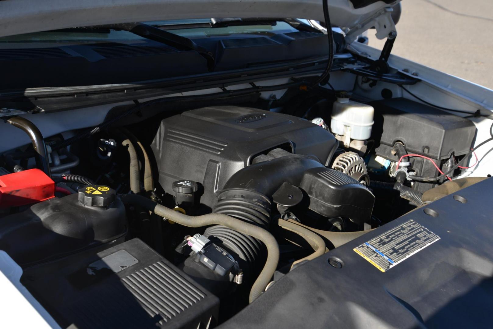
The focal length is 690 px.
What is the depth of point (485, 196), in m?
1.84
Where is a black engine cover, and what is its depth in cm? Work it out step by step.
Position in the image: (230, 144)
Edges: (154, 155), (329, 132)
Apparent size = √((329 − 154)² + (155 − 132)²) = 177 px
Actual size ≈ 50.8 cm
Distance from the camera = focal length × actual size ÷ apparent size = 690 × 50.8 ÷ 177 = 198.0 cm
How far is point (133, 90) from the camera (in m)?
1.97
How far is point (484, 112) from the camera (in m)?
2.48
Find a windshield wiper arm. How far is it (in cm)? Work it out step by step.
Position in the image: (162, 38)
Edges: (90, 27), (212, 54)
Apparent size = √((212 − 90)² + (54 − 27)²) = 125 px
Actual size ≈ 38.2 cm
Distance from the camera = focal length × actual size ÷ apparent size = 690 × 38.2 ÷ 125 = 210.9 cm
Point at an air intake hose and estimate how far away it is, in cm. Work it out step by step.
Position in the image: (254, 204)
Edges: (227, 248), (290, 153)
Apparent size = √((290 − 227)² + (248 − 153)²) = 114 px
Actual size ≈ 28.6 cm
Distance from the camera = focal length × actual size ÷ apparent size = 690 × 28.6 ÷ 114 = 173.1 cm
